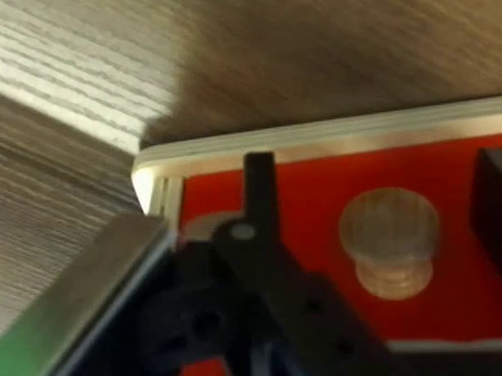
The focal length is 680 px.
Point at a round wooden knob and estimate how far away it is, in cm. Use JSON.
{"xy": [389, 234], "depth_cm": 17.6}
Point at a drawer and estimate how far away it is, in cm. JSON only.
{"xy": [315, 202], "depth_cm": 19.3}
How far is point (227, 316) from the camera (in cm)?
11.8
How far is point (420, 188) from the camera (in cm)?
19.0
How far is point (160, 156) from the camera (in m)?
0.21
